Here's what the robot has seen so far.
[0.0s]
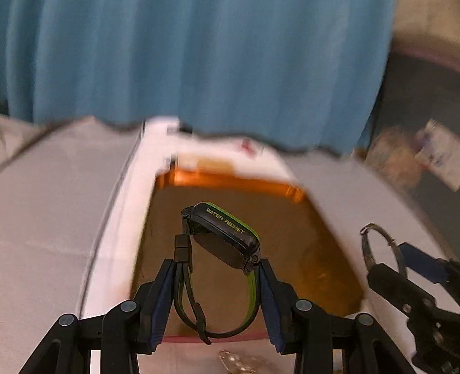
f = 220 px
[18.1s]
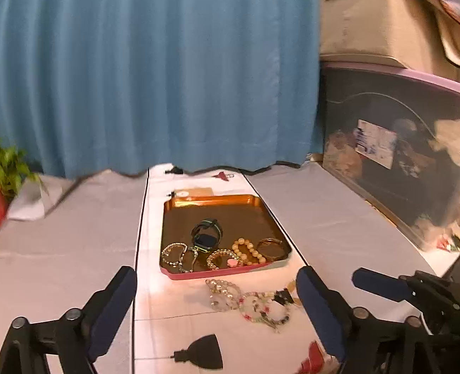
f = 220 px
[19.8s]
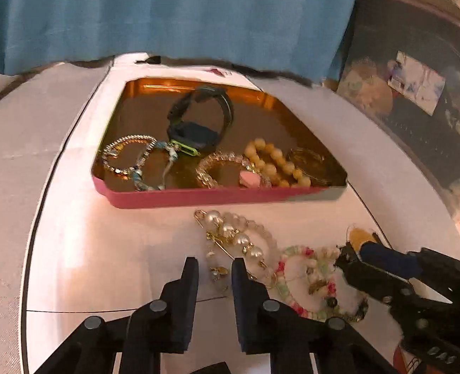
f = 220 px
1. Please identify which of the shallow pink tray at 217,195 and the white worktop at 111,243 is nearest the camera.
The white worktop is closer to the camera.
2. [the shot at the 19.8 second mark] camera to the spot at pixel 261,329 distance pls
It's 6.5 centimetres away.
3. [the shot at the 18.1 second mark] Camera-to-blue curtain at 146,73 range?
It's roughly 57.7 centimetres from the lens.
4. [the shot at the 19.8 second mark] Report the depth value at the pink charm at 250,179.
Roughly 19.0 centimetres.
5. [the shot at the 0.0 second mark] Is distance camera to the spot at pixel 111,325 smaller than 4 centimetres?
No.
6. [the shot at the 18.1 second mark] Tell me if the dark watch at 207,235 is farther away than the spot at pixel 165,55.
No.
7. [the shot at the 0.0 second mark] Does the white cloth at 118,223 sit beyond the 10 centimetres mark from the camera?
Yes.
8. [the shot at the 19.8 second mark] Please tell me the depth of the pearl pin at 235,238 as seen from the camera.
Close to 14.3 centimetres.
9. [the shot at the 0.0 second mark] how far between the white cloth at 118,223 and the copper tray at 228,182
~18.6 centimetres
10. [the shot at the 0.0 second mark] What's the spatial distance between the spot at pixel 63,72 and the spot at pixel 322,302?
Looks like 65.5 centimetres.
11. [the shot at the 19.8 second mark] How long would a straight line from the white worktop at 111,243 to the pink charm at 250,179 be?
Roughly 12.4 centimetres.
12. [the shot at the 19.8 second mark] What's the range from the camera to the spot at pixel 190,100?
That's 18.7 centimetres.
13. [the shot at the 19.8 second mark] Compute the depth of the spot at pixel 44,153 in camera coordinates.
Roughly 16.5 centimetres from the viewpoint.
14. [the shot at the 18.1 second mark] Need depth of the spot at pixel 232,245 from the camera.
It's 41.9 centimetres away.
